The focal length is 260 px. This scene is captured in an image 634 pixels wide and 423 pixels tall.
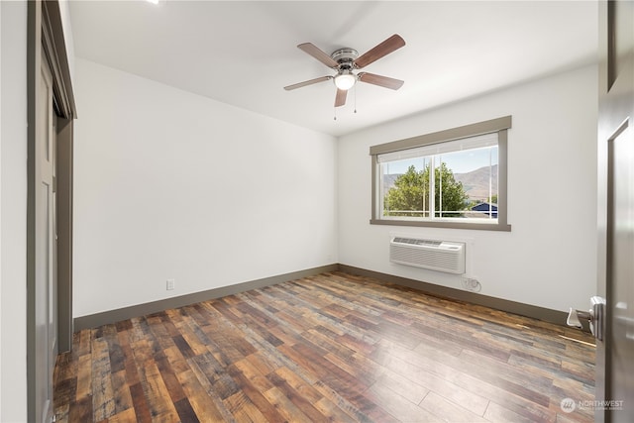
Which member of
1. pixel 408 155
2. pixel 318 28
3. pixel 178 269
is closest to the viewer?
pixel 318 28

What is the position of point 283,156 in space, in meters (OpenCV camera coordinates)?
(-0.54, -0.90, 4.20)

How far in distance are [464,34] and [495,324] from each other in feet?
9.08

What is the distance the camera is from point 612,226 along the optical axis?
64cm

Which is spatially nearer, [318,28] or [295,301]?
[318,28]

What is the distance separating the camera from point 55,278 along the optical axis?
2.00m

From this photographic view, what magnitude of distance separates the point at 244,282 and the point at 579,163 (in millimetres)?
4099

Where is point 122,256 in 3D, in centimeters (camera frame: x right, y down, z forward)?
(-203, 46, 271)

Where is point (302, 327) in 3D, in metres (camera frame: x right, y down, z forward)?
(-0.14, 1.17, 2.62)

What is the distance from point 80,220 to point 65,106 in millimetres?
1120

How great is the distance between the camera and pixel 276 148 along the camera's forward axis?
13.5 feet

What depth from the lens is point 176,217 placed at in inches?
122

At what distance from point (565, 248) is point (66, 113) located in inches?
185

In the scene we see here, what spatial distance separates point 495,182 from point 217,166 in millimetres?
3563

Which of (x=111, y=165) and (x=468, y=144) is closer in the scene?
(x=111, y=165)

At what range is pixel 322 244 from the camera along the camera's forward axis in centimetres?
482

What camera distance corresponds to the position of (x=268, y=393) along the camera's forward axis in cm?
169

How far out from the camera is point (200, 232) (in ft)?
10.8

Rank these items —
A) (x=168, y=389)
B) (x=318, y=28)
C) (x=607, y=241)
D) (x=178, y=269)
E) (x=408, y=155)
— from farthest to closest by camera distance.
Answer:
(x=408, y=155)
(x=178, y=269)
(x=318, y=28)
(x=168, y=389)
(x=607, y=241)

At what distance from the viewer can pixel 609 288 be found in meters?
0.65

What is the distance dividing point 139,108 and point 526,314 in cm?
484

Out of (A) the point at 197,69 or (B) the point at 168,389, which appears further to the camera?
(A) the point at 197,69

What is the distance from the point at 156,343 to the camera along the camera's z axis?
89.8 inches
